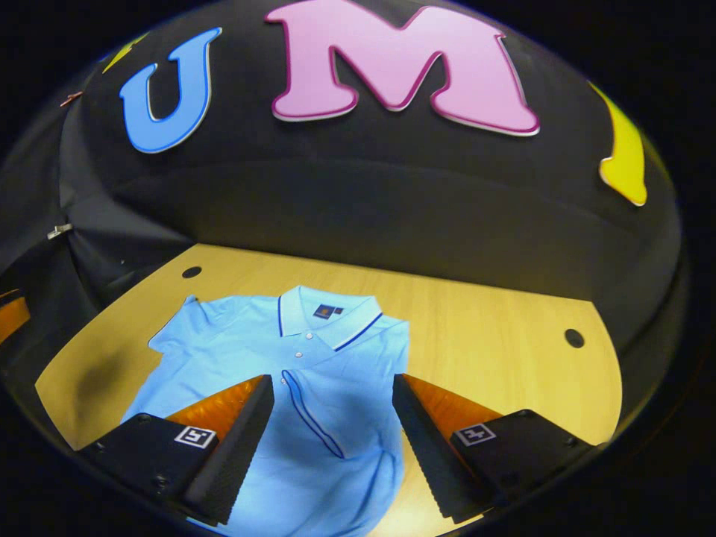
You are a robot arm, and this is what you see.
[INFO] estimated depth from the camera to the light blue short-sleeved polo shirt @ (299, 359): 298mm.
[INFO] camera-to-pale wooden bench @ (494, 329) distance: 348mm.
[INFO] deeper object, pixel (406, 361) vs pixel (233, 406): Pixel (406, 361).
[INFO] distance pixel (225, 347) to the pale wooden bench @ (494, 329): 433mm.
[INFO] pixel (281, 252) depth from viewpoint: 529mm.
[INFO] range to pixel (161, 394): 198mm.
